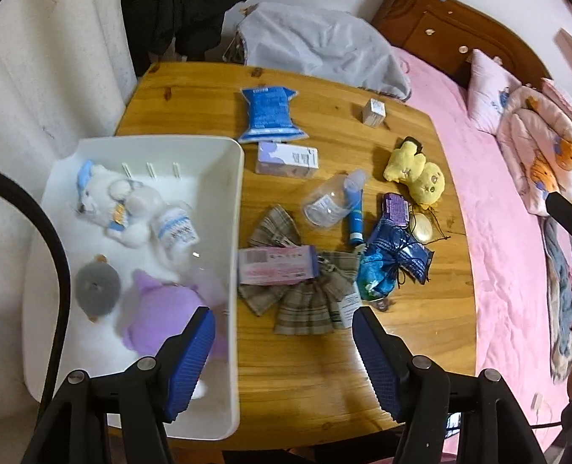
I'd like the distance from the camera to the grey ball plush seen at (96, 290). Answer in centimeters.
Roughly 25 centimeters
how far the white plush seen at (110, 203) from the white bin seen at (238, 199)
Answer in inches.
Roughly 6 inches
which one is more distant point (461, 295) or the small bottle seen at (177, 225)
Point (461, 295)
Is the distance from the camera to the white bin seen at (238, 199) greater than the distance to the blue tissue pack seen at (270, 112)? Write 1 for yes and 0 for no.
0
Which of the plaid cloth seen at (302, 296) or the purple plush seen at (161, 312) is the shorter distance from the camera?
The purple plush
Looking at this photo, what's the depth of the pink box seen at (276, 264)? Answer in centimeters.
Roughly 29 centimeters
